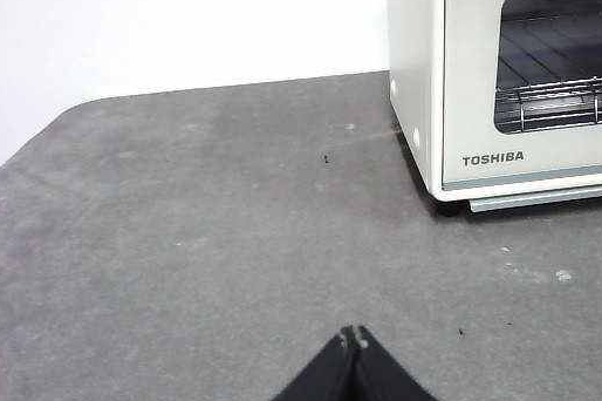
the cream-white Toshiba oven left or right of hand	right
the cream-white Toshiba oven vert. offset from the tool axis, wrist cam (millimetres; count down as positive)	-33
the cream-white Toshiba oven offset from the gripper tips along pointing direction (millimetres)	248
